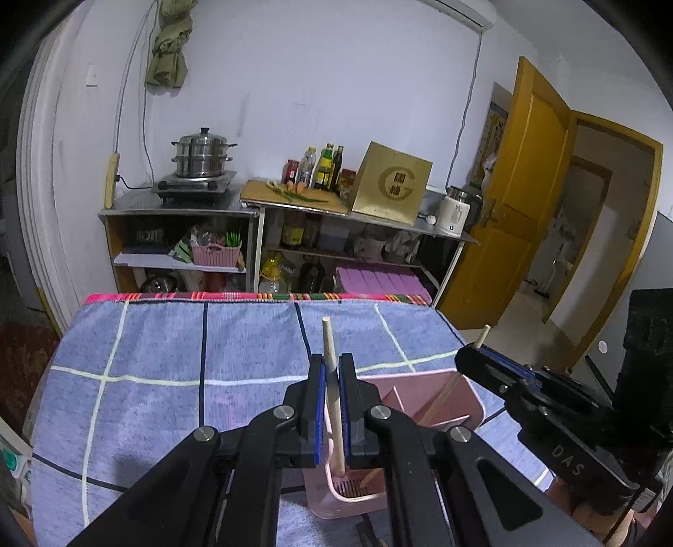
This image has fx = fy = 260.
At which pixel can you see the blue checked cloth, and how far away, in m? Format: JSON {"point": [168, 344], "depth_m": 0.3}
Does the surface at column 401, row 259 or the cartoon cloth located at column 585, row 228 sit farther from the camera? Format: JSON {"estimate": null}
